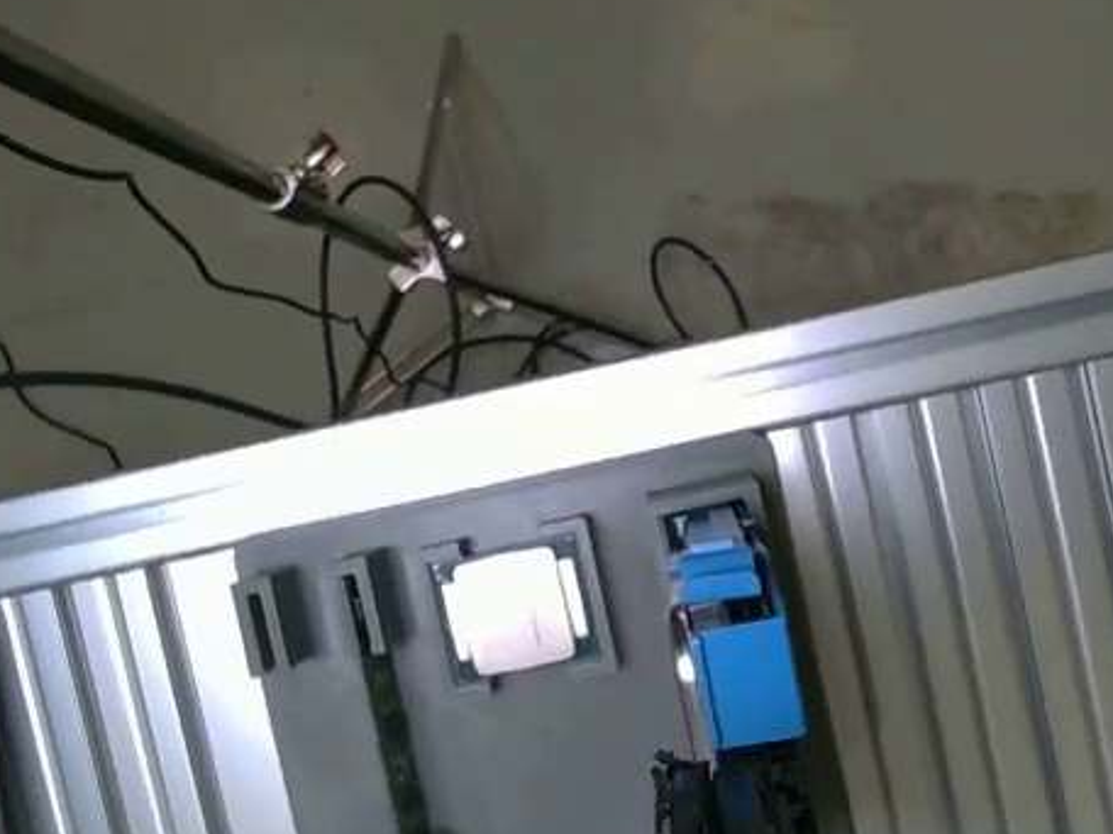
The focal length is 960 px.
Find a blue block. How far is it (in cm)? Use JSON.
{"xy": [745, 674], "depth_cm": 20.2}
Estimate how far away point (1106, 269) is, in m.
0.350
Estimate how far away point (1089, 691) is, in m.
0.356
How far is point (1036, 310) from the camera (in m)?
0.352
